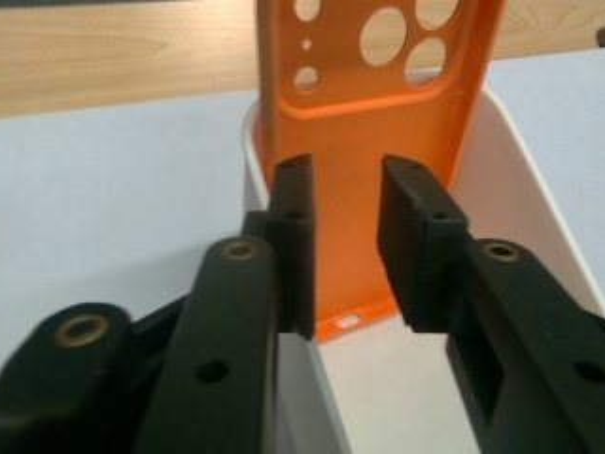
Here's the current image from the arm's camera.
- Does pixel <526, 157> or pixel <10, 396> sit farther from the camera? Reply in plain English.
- Pixel <526, 157> is the more distant one.
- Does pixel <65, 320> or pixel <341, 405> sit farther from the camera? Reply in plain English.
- Pixel <341, 405> is the more distant one.
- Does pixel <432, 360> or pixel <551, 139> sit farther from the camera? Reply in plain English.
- Pixel <551, 139> is the more distant one.
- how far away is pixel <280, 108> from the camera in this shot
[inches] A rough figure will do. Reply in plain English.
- 5 in or so.
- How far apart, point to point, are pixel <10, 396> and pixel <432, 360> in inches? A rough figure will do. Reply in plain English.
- roughly 7 in
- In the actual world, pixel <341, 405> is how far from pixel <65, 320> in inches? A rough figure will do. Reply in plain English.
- 6 in or so.
